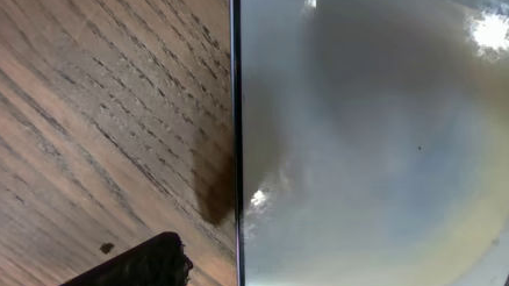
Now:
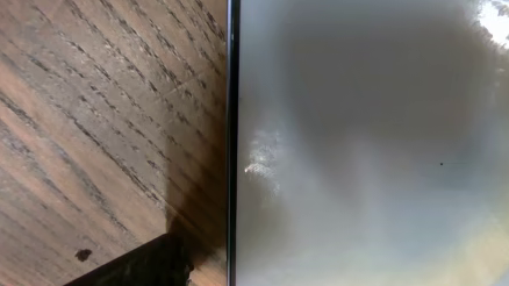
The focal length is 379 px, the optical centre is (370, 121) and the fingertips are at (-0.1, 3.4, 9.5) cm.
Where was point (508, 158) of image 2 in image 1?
[479, 142]
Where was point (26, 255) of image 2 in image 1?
[57, 250]
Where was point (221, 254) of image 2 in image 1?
[230, 246]
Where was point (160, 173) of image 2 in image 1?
[170, 169]
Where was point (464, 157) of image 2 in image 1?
[441, 142]
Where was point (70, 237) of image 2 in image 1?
[95, 232]
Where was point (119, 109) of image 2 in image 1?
[133, 114]
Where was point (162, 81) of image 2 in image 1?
[168, 87]
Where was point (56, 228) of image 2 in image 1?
[83, 224]
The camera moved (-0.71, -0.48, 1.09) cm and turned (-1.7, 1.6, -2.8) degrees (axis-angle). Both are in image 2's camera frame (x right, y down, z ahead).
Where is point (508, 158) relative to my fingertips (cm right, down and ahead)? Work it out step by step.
Match in image 1: (479, 142)
Lens distortion: small
With the camera's turn undone = (479, 142) rotated by (1.7, -1.6, 2.8) degrees = (467, 136)
Disparity in x = 467 − 508 = -41 px
Pixels from centre = 467 − 370 = 97 px
Depth = (focal length × move right − pixels from centre × move ahead) ÷ disparity = (379 × (-0.71) − 97 × 1.09) ÷ (-41) = (-269.09 − 105.73) ÷ (-41) = -374.82 ÷ (-41) = 9.1 cm
Right of the camera = (x − centre x) × depth ÷ focal length = (508 − 370) × 9.1 ÷ 379 = 3.3 cm
Down from the camera = (y − centre y) × depth ÷ focal length = (158 − 121) × 9.1 ÷ 379 = 0.9 cm
Offset = (right, down, depth) − fingertips = (3.3, 0.9, 9.1) − (-0.1, 3.4, 9.5) = (3.4, -2.5, -0.4) cm
Would closing now pinch that exact spot? no
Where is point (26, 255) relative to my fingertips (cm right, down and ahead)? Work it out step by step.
Match in image 1: (57, 250)
Lens distortion: small
With the camera's turn undone = (57, 250) rotated by (1.7, -1.6, 2.8) degrees = (36, 225)
Disparity in y = 225 − 255 = -30 px
Pixels from centre = 225 − 121 = 104 px
Depth = (focal length × move down − pixels from centre × move ahead) ÷ disparity = (379 × (-0.48) − 104 × 1.09) ÷ (-30) = (-181.92 − 113.36) ÷ (-30) = -295.28 ÷ (-30) = 9.8 cm
Right of the camera ≈ -9.1 cm
Down from the camera ≈ 3.5 cm
Offset = (right, down, depth) − fingertips = (-9.1, 3.5, 9.8) − (-0.1, 3.4, 9.5) = (-9.0, 0.1, 0.3) cm
Would closing now pinch that exact spot? no
